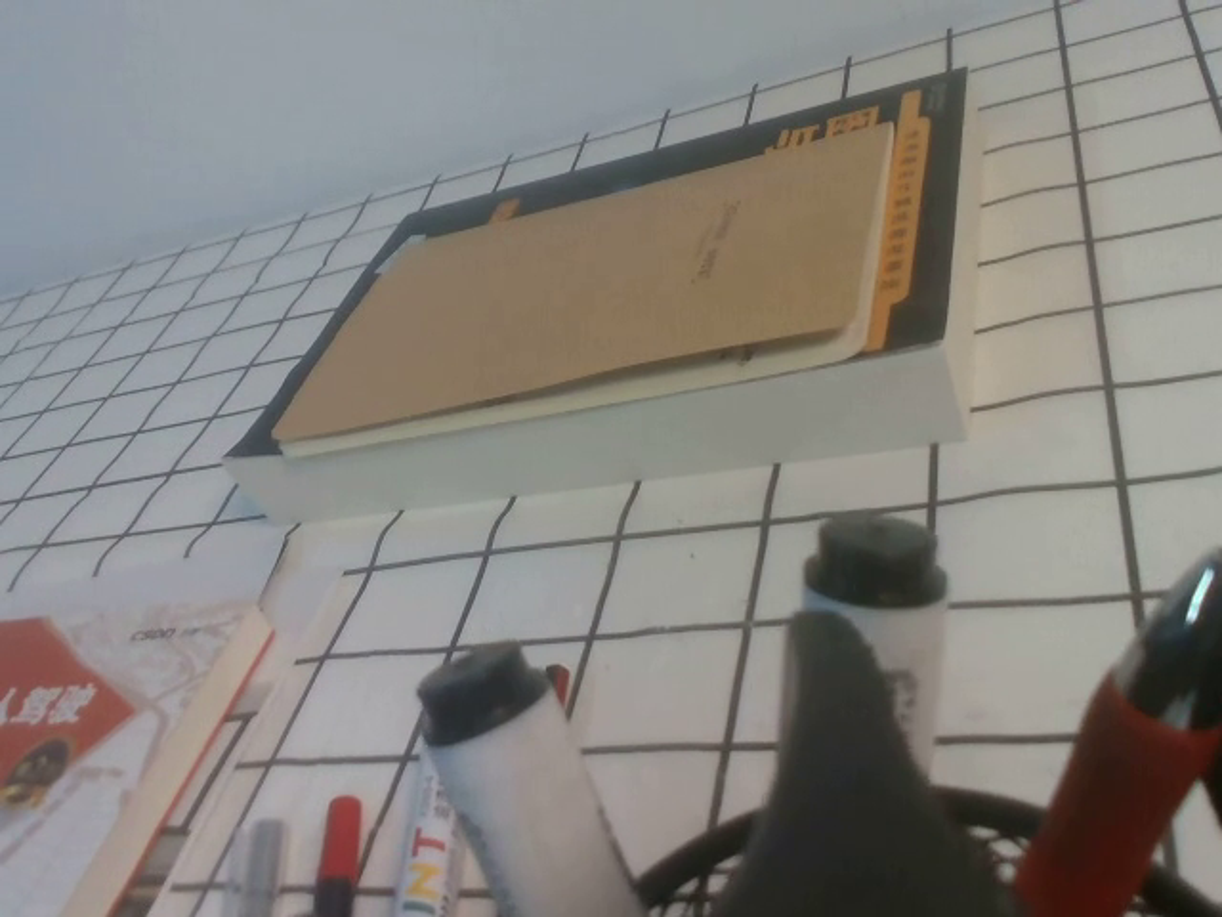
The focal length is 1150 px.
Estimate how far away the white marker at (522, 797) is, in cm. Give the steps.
Actual span ≈ 1.4 cm
Opposite edges: (463, 822), (585, 772)
Apparent span = √((585 − 463)² + (822 − 772)²) = 132 px
Depth = focal length × actual span / apparent span = 1150 × 1.4 / 132 = 12.2 cm
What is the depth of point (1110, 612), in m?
0.273
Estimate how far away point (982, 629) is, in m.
0.284
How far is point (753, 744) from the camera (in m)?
0.284
